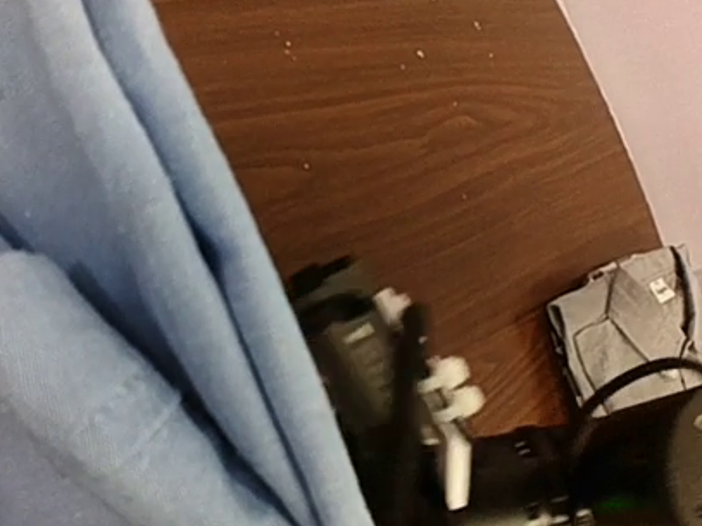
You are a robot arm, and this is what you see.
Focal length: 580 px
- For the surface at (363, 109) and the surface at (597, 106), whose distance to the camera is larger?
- The surface at (597, 106).
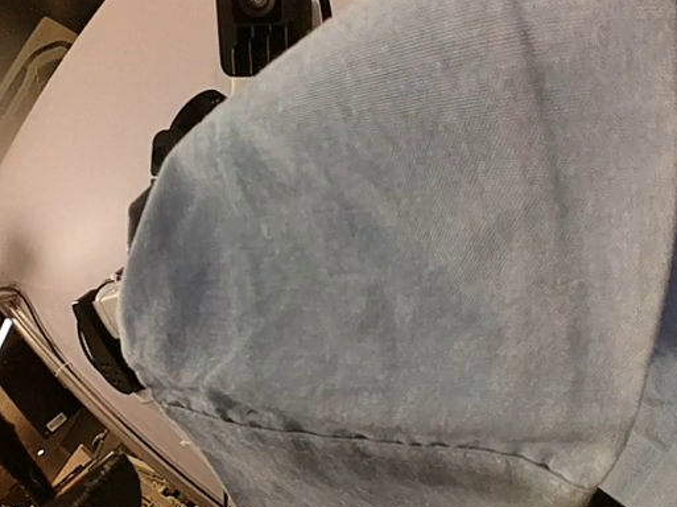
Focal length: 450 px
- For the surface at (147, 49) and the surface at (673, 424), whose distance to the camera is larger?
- The surface at (147, 49).
